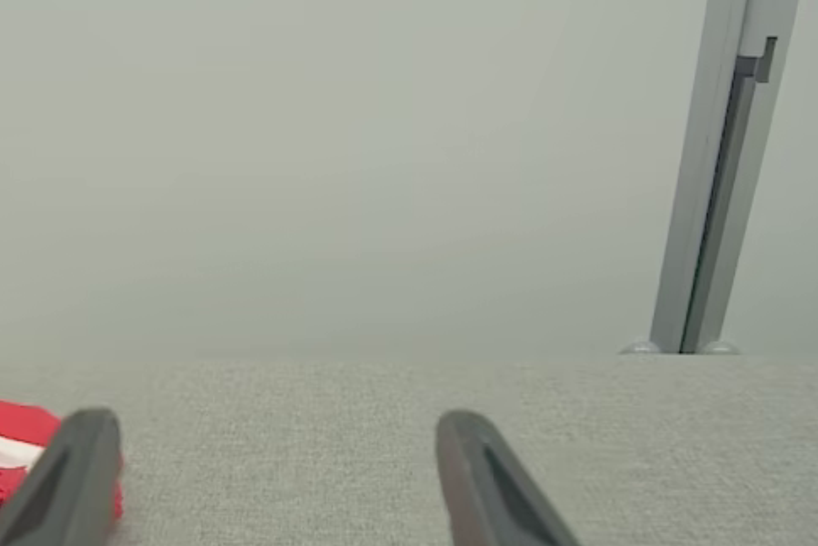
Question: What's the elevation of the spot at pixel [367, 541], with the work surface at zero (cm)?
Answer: It's 0.0 cm up.

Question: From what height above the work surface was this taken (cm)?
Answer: The camera is at 20.5 cm.

